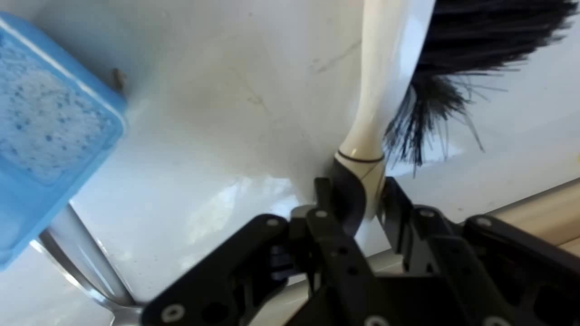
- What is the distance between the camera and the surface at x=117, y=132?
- It's about 10.4 centimeters away.
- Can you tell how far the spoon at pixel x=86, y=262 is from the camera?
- Estimated at 16.7 centimeters.
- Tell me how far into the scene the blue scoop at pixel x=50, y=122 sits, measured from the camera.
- About 13.1 centimeters from the camera.
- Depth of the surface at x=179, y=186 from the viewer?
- Somewhere near 16.0 centimeters.
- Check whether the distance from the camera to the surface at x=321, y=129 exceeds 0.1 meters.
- yes
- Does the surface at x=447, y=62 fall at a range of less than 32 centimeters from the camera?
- yes
